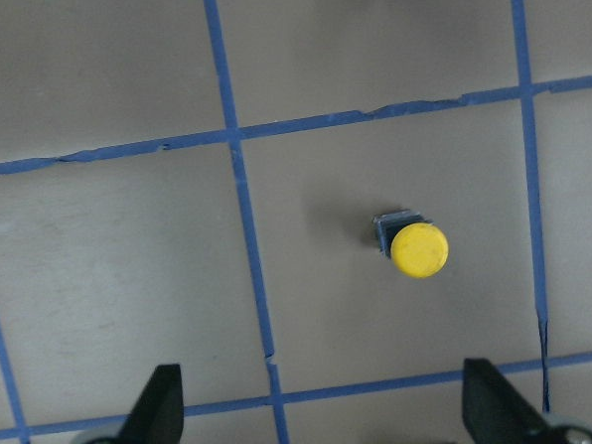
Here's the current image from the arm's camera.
> To center the yellow button on the gripper's axis, what sideways and vertical motion is required? Reply in plain English.
Aligning the claw with the yellow button in the gripper frame takes 8.0 centimetres right and 1.3 centimetres up.
> how much further forward from the fingertips to the yellow button
Reply in plain English.
Moving straight along its axis, the tool tip reaches the level of the yellow button after 15.6 centimetres.
